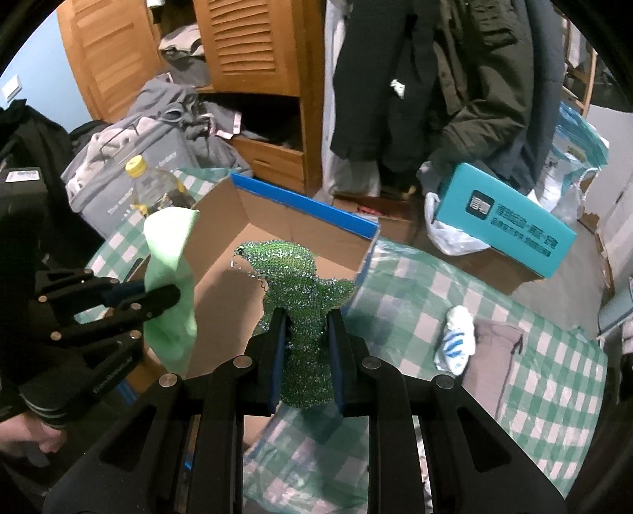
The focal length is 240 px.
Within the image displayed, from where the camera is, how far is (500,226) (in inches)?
14.85

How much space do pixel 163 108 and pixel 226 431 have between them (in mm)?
667

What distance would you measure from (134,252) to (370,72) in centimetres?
59.9

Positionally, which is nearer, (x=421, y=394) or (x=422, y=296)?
(x=421, y=394)

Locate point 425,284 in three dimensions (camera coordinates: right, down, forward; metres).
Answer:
(0.169, 0.041, 0.315)

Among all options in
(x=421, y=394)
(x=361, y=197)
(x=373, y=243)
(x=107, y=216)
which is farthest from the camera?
(x=361, y=197)

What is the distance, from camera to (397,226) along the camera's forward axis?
67.1 centimetres

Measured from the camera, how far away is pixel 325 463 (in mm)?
201

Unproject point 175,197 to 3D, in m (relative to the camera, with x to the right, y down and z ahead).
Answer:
(-0.184, -0.082, 0.302)

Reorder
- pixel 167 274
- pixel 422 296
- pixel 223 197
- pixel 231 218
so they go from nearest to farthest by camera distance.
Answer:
pixel 167 274 → pixel 422 296 → pixel 223 197 → pixel 231 218

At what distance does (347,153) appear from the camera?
51.2cm

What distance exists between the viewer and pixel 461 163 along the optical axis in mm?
367

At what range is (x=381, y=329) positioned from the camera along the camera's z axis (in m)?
0.288

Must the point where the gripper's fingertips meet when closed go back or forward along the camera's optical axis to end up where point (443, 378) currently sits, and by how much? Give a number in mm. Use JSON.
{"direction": "back", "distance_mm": 65}

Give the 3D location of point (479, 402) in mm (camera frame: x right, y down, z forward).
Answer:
(208, 176, 197)

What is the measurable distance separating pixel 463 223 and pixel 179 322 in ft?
1.654

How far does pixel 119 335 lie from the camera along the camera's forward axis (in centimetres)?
10.2

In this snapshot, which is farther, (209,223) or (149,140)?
(149,140)

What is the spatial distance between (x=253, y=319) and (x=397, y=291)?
0.652 ft

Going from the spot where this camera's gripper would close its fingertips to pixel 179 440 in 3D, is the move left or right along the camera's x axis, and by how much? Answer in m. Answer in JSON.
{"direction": "left", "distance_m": 0.036}

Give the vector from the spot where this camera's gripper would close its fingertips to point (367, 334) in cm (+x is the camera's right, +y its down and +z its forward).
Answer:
(7.5, 6.2, 16.0)

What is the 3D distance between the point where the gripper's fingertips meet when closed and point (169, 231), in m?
0.114

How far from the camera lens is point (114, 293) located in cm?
13.2

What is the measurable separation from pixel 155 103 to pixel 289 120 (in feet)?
2.136

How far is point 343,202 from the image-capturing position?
2.620ft

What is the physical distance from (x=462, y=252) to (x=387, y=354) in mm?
307

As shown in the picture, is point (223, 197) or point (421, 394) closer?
point (421, 394)
